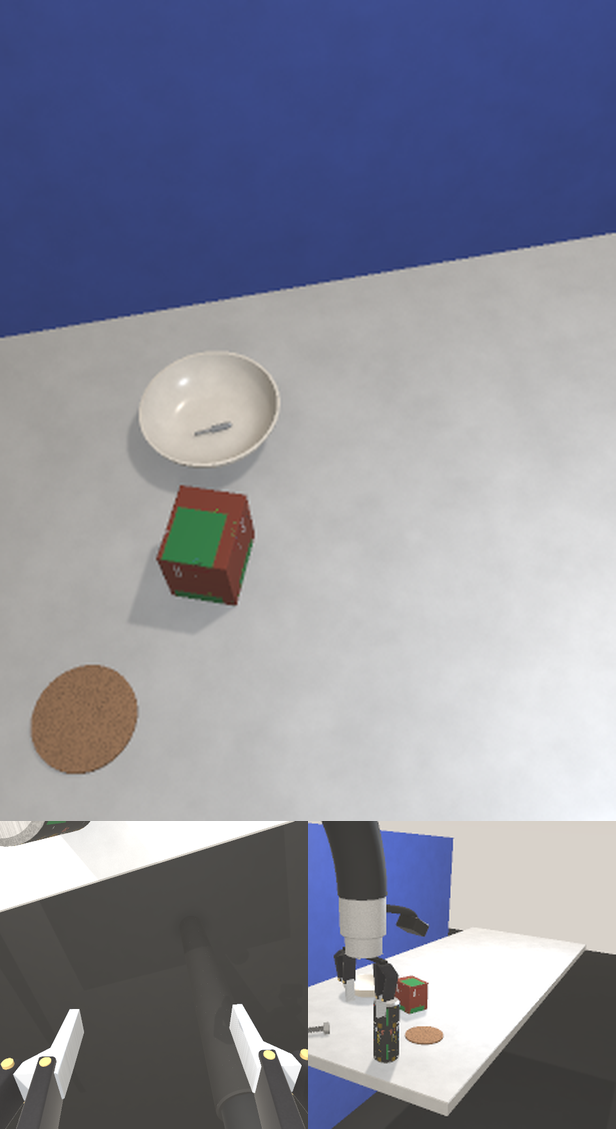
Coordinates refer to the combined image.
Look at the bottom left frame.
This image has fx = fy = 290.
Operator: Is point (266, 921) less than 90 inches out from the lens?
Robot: yes
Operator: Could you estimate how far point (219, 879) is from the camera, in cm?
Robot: Point (219, 879) sits about 101.4 centimeters away.
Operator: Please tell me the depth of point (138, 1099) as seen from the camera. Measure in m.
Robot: It's roughly 1.611 meters from the lens.
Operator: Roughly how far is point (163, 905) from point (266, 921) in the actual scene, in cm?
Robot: That's roughly 40.1 centimeters.
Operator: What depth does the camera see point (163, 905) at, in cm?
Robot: Point (163, 905) sits about 106.2 centimeters away.
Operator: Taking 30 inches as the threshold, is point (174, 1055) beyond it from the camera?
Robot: yes
